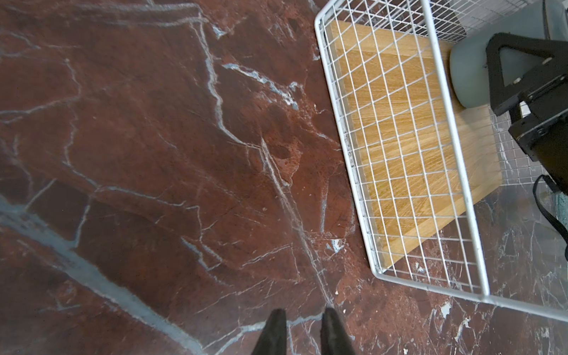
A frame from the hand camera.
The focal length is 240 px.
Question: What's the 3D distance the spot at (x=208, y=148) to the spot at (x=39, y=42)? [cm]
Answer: 7.7cm

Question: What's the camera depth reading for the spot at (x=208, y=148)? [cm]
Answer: 14.1cm

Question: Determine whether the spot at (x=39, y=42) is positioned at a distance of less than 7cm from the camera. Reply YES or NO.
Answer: NO

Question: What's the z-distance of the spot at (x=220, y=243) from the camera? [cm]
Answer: 13.7cm

